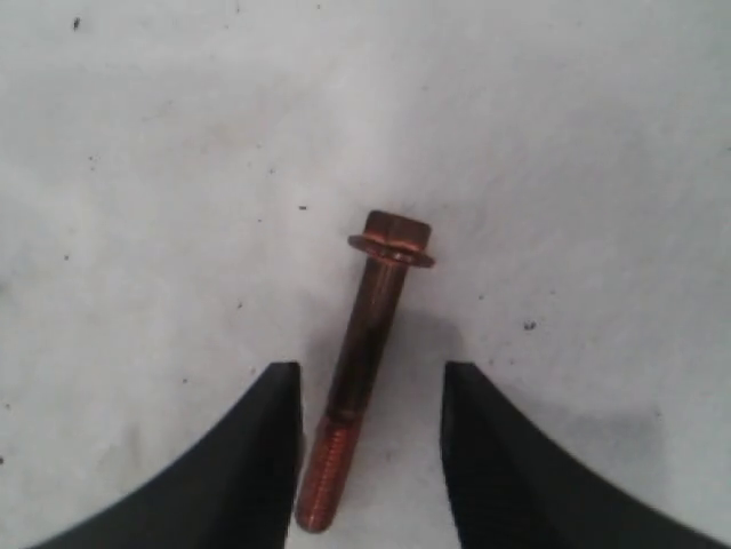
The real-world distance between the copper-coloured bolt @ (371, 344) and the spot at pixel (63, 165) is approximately 93 mm.
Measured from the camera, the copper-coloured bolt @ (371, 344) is 129 mm away.
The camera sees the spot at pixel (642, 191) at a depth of 131 mm.
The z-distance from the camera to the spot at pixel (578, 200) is 133 mm.
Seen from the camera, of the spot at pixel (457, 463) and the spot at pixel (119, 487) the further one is the spot at pixel (119, 487).
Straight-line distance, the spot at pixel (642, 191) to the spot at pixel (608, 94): 24 mm.
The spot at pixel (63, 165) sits 148 mm from the camera.
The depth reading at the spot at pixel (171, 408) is 144 mm.
